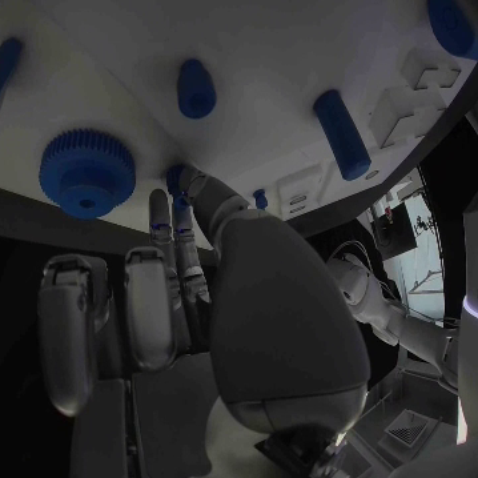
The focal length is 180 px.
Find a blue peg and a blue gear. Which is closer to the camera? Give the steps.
Blue peg: at (196, 85), depth ≈ 4.6 cm
Blue gear: at (85, 171), depth ≈ 7.4 cm
Depths: 4.6 < 7.4
Answer: blue peg
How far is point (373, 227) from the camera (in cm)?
128.7
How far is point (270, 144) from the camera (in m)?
0.101
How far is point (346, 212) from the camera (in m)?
0.424
